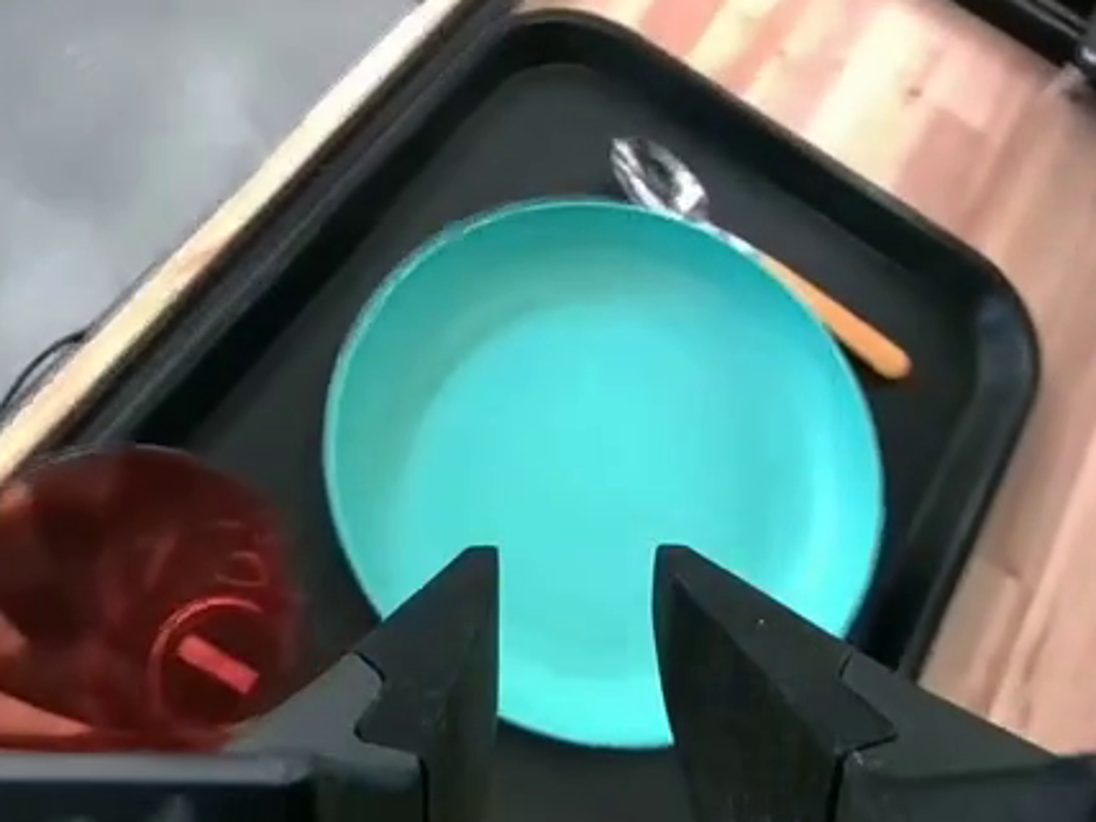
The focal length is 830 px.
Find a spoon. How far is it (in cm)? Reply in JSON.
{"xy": [661, 183], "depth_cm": 44.2}
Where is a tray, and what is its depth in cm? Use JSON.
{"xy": [490, 139], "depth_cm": 45.5}
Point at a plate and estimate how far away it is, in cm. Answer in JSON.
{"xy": [597, 408], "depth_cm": 40.8}
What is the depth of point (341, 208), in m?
0.41
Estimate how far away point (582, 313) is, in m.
0.42
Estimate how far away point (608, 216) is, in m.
0.41
